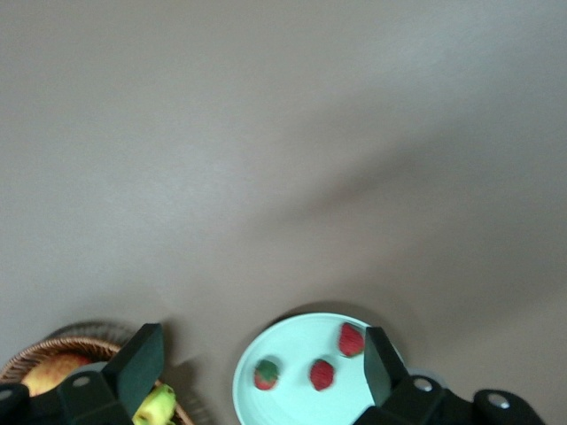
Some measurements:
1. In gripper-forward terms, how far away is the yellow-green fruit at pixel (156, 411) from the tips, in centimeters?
17.8 centimeters or so.
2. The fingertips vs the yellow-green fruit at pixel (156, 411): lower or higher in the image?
In the image, the fingertips appear higher than the yellow-green fruit at pixel (156, 411).
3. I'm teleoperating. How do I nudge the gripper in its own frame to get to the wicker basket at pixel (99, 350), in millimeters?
The gripper should go 199 millimeters left, 106 millimeters down and 208 millimeters forward.
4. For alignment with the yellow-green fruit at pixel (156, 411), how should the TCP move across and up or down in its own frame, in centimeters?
You'd move 12.6 centimeters left and 15.8 centimeters down.
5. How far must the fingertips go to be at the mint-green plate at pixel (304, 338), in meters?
approx 0.256 meters
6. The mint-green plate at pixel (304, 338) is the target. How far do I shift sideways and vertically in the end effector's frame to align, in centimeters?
You'd move 3.1 centimeters right and 10.3 centimeters down.
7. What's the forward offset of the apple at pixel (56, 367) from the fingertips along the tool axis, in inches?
7.2 inches more.
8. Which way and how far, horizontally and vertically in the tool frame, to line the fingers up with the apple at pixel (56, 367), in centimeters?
The sideways and vertical offset from the gripper's axis to the apple at pixel (56, 367) is 23.1 centimeters left and 11.3 centimeters down.
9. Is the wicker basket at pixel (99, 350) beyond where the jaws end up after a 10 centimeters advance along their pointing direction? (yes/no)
Yes
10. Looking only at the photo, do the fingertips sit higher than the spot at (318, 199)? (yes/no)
No.
